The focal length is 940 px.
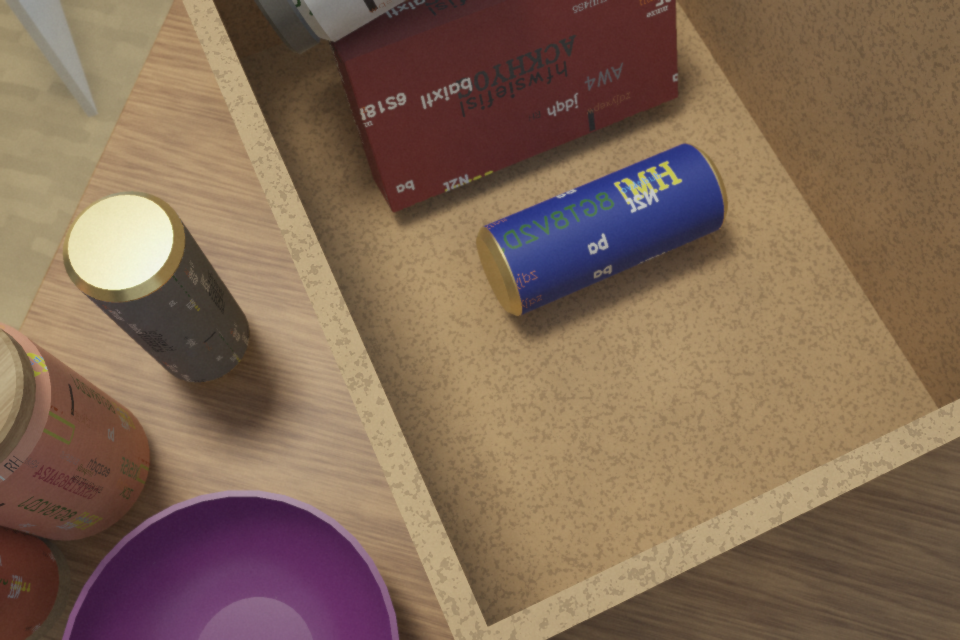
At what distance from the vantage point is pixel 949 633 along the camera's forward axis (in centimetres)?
48.0

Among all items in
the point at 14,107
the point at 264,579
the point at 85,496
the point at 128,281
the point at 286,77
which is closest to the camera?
the point at 128,281

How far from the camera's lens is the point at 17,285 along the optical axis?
132.4 cm

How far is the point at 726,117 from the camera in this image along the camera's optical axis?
1.900 feet

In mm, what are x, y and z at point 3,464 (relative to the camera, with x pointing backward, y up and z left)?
(-372, -58, 190)

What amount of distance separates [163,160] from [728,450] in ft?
1.227

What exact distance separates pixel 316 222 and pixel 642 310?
198 mm

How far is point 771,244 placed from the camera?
0.550 metres

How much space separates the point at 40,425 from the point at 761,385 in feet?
1.194

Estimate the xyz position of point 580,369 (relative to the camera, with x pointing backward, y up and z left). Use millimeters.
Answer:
(-524, -28, -56)

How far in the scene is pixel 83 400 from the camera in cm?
42.2

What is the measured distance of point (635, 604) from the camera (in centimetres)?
48.4

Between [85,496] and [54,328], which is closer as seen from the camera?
[85,496]

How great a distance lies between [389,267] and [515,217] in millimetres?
86

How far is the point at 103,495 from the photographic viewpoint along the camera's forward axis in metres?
0.457

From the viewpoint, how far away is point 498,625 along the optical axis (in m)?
0.271

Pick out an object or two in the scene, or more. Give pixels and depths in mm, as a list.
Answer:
- box [497,83]: 510 mm

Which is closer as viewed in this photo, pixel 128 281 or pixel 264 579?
pixel 128 281
